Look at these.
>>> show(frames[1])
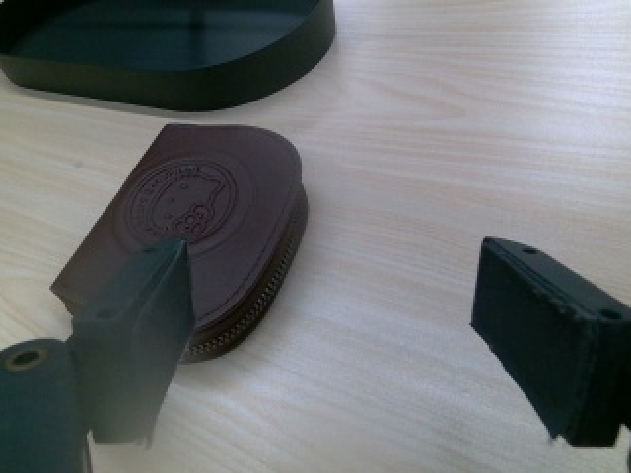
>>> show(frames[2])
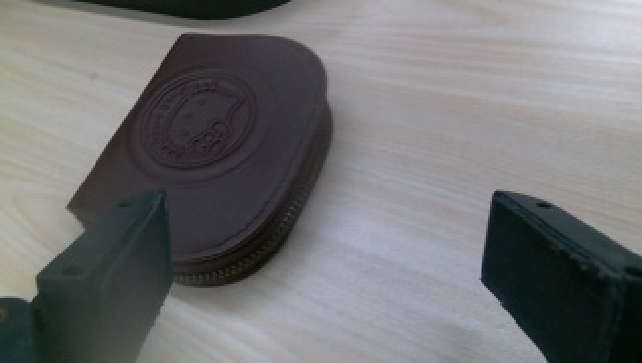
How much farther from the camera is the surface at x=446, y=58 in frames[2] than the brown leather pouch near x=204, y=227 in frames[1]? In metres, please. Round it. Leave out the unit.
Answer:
0.03
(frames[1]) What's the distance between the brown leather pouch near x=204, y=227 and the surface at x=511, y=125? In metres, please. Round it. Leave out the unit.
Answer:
0.16
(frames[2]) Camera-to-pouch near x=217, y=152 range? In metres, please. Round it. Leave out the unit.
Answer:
0.16
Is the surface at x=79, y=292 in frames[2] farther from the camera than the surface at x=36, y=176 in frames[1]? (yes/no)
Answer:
No.
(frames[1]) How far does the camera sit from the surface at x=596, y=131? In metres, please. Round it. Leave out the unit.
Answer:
0.20
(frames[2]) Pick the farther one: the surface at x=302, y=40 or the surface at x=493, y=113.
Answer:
surface at x=302, y=40
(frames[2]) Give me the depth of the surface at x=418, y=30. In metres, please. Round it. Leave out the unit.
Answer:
0.21
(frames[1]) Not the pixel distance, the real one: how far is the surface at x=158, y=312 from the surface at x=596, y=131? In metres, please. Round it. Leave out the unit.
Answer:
0.21
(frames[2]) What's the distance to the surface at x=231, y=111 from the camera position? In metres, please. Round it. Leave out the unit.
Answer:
0.17
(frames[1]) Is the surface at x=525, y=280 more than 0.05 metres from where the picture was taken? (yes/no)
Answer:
Yes.
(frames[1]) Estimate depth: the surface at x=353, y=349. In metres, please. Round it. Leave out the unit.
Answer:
0.16
